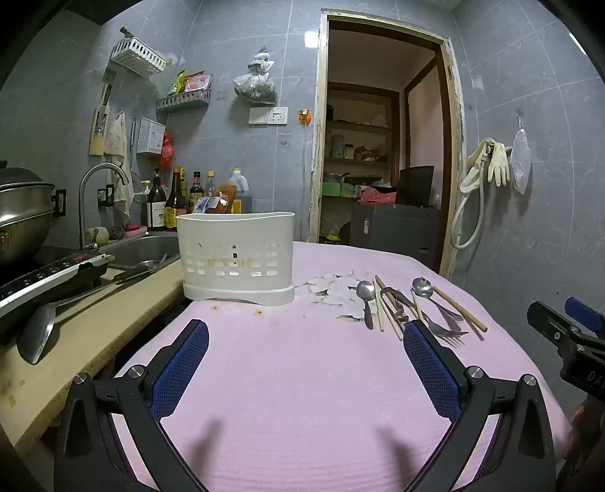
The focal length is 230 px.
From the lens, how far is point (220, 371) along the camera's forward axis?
0.188m

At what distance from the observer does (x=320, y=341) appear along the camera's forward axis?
0.817ft

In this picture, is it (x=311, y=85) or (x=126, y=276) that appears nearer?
(x=126, y=276)

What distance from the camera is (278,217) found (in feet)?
1.022

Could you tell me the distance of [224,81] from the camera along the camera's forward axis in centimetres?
84.2

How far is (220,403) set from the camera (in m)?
0.151

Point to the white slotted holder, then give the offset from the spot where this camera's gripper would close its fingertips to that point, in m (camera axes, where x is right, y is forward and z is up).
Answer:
(236,257), offset (-0.094, 0.186, 0.032)

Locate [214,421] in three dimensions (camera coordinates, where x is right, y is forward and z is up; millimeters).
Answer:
(-67, 132, -125)

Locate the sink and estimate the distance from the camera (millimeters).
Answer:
(143, 246), 736 millimeters

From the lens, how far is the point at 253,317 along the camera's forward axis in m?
0.296

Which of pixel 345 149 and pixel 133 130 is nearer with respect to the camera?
pixel 133 130

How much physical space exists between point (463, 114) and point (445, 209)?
21.26 inches

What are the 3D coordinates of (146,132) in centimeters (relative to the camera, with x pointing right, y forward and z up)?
(-66.1, 71.0, 51.8)

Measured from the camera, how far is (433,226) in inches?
53.85

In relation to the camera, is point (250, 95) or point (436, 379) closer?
point (436, 379)

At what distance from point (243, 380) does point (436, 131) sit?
1.812 meters

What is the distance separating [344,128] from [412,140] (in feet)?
2.328

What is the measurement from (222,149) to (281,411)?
104.8 cm

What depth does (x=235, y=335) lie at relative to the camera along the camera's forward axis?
25.0 cm
